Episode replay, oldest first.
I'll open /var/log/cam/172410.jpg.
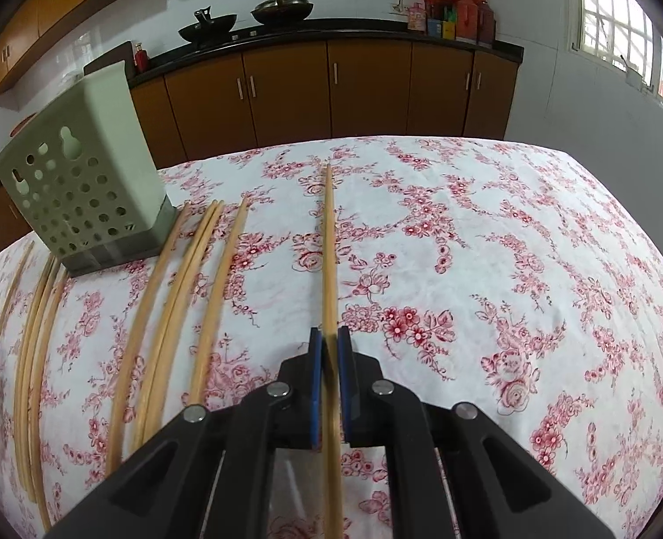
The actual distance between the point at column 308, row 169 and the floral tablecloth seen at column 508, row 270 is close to 0.191 m.
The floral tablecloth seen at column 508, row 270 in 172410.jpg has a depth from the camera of 0.158 m.
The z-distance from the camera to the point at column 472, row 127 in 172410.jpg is 1.313 m.
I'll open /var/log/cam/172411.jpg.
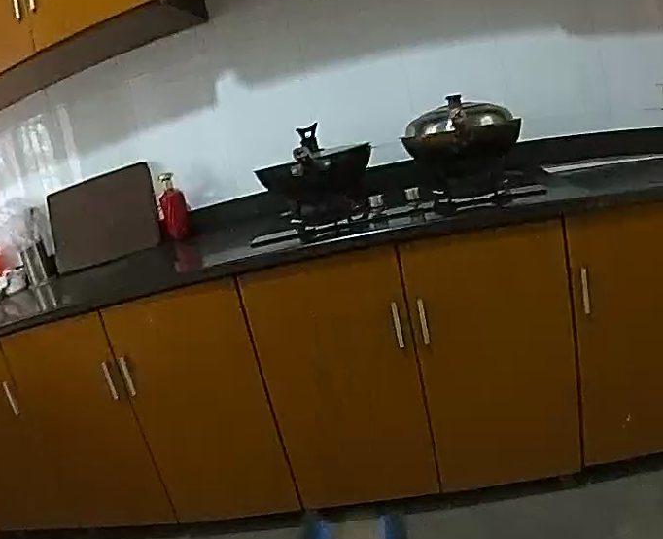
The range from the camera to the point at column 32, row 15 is 1.498 m.
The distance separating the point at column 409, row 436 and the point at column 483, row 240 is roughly 0.521 m.
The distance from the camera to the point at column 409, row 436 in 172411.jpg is 1.434 m.
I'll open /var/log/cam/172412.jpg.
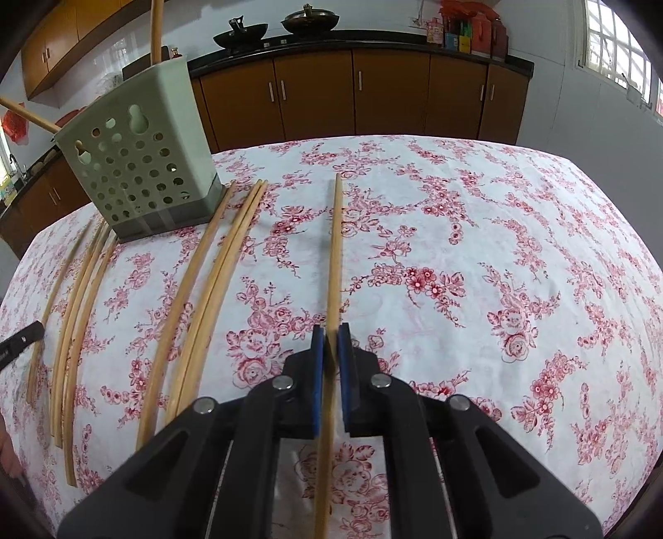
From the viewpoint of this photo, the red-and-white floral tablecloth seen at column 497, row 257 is 0.159 m away.
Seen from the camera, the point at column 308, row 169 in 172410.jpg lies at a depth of 0.243 m.
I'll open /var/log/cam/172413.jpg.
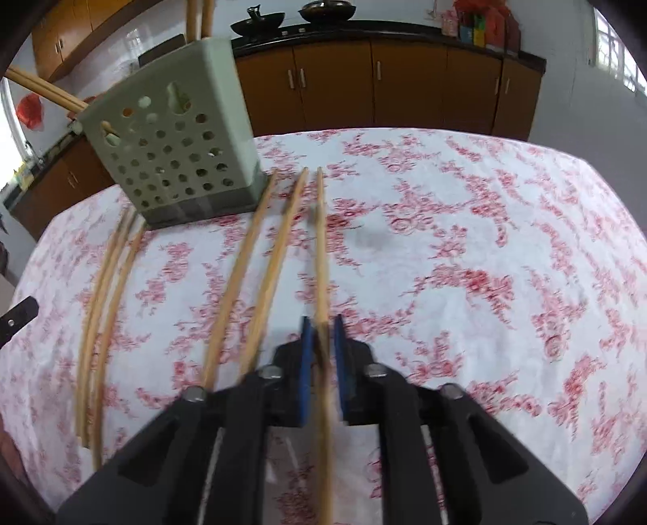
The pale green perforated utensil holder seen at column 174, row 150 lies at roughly 0.145 m from the camera.
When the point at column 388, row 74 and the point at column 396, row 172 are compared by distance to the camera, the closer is the point at column 396, row 172.
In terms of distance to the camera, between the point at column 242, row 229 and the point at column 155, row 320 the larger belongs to the point at column 242, row 229.
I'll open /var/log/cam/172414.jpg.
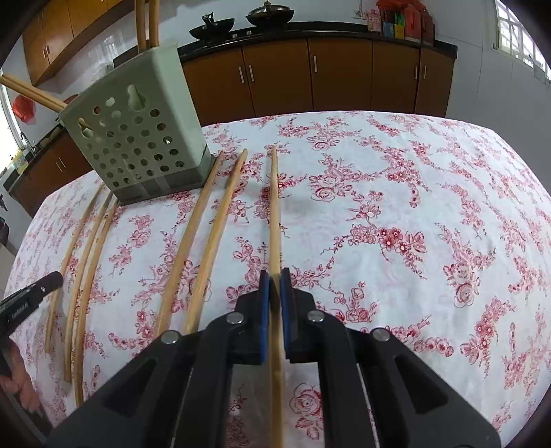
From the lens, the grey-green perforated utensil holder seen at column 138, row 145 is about 0.156 m away.
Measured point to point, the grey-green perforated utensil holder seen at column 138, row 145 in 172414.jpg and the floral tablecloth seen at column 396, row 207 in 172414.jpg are 0.236 m apart.
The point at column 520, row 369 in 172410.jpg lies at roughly 0.111 m from the camera.
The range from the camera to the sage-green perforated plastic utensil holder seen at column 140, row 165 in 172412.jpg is 0.147 m.
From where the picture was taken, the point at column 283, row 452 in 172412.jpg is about 0.095 m away.
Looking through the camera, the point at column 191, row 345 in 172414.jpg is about 0.067 m away.
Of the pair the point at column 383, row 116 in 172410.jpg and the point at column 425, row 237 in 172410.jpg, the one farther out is the point at column 383, row 116 in 172410.jpg.
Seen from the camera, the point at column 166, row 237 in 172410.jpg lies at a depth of 0.183 m.
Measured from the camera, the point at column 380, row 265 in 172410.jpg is 0.164 m away.
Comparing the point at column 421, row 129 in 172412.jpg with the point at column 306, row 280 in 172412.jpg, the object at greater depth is the point at column 421, row 129 in 172412.jpg.
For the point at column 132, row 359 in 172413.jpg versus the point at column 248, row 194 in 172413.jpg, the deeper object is the point at column 248, row 194 in 172413.jpg.
